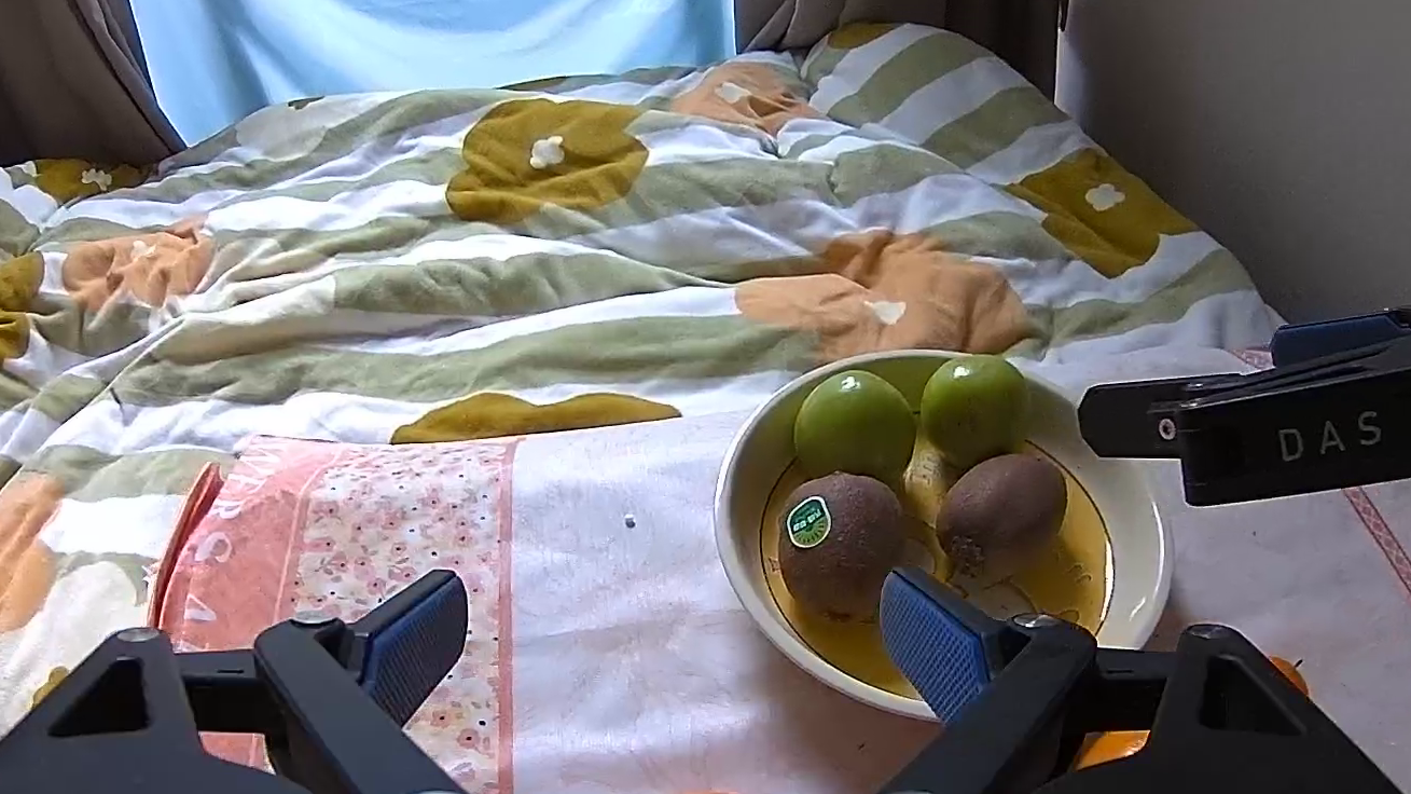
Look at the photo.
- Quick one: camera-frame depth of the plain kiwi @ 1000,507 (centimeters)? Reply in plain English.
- Looking through the camera, the plain kiwi @ 1000,507 is about 30.5 centimeters away.
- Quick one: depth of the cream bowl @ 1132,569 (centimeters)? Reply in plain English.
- Looking through the camera, the cream bowl @ 1132,569 is about 30.2 centimeters away.
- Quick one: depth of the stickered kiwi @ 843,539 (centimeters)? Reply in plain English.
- Looking through the camera, the stickered kiwi @ 843,539 is about 29.8 centimeters away.
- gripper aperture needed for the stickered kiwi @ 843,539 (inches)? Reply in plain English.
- The real width of the stickered kiwi @ 843,539 is roughly 1.9 inches.
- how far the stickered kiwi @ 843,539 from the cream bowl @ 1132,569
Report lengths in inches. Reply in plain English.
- The stickered kiwi @ 843,539 and the cream bowl @ 1132,569 sit about 5.4 inches from each other.
